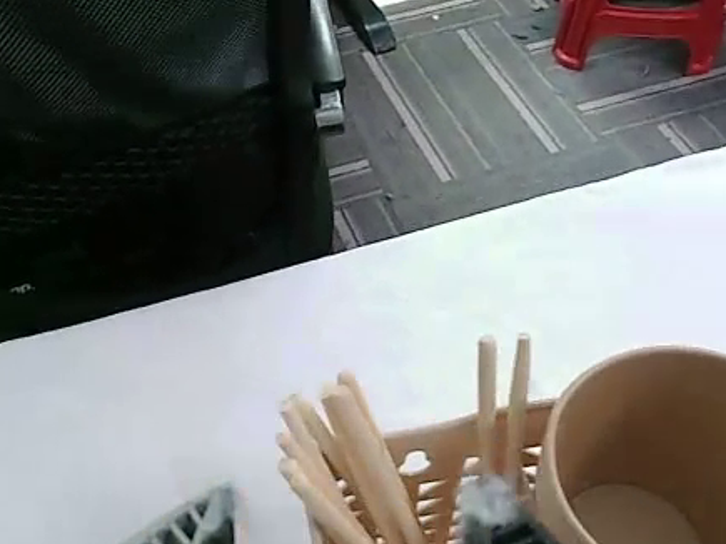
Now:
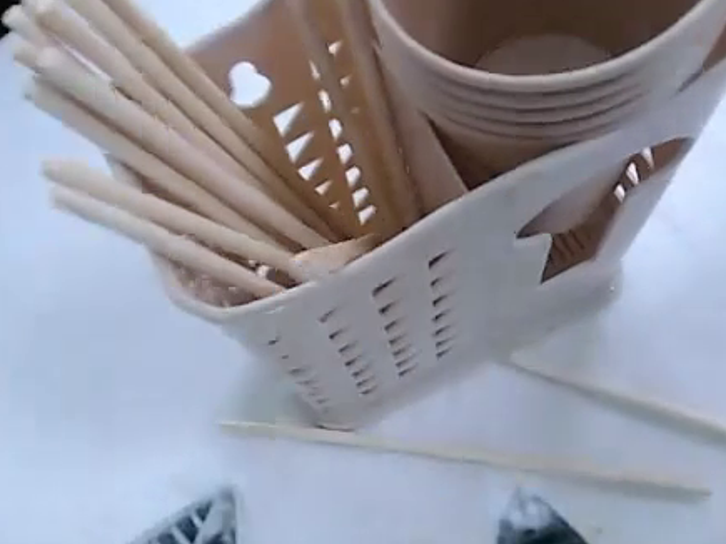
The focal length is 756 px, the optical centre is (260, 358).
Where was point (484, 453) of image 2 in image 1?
out of view
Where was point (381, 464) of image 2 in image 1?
out of view
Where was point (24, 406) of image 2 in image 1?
out of view
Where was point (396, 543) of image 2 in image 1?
out of view
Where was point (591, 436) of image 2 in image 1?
out of view
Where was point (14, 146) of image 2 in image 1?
[137, 404]
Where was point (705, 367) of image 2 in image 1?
out of view
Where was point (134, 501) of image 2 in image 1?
out of view
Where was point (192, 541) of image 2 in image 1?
on the gripper
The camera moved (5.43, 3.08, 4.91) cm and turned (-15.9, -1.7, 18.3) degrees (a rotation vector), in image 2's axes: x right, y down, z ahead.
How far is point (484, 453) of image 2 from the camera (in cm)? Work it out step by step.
Same point in image 1: out of view, so can't triangulate
Depth by eye ≈ 29.3 cm
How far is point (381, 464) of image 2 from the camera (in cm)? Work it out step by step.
Same point in image 1: out of view, so can't triangulate
Depth by eye ≈ 30.0 cm
